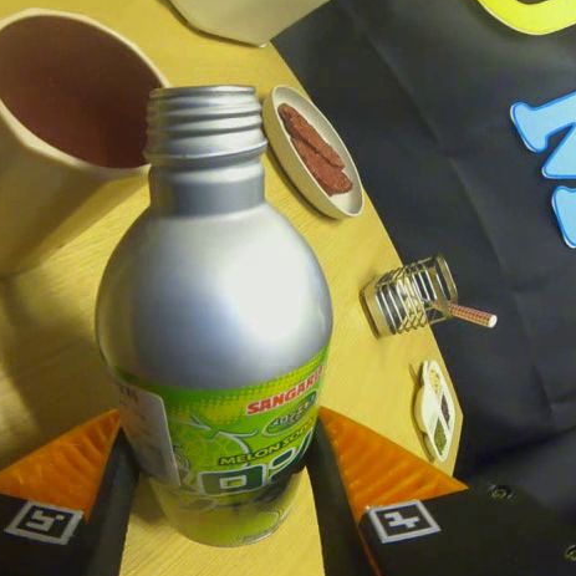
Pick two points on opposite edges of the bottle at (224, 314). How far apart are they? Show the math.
Physical size: about 5.7 cm
Opposite edges: (98, 293), (330, 332)
Size in pixels = sqrt((330 - 98)^2 + (332 - 293)^2) = 235 px
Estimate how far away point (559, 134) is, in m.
0.534
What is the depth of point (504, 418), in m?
0.700
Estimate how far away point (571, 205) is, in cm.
56.0
